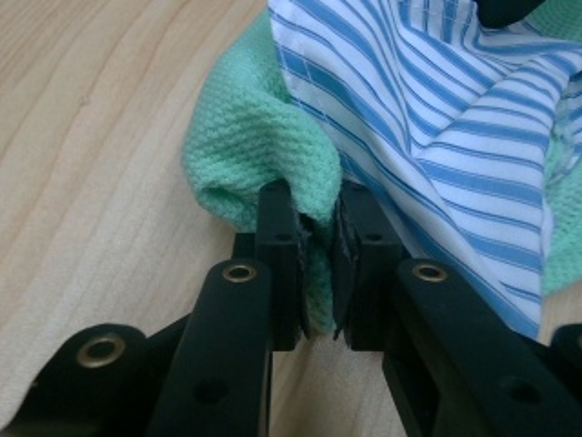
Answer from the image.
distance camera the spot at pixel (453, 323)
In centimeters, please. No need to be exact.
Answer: Close to 6 centimeters.
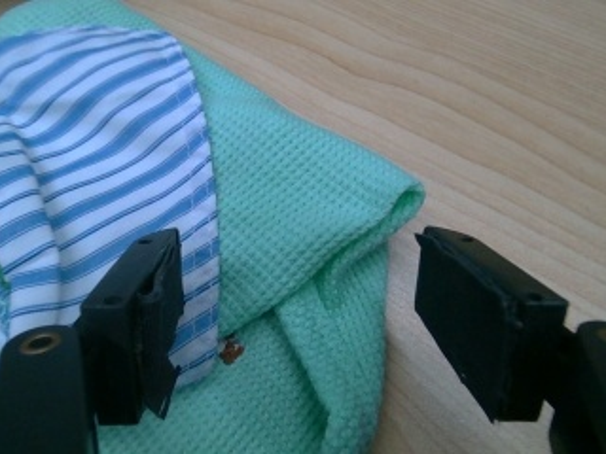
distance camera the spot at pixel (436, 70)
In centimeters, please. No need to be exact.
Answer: Close to 17 centimeters.
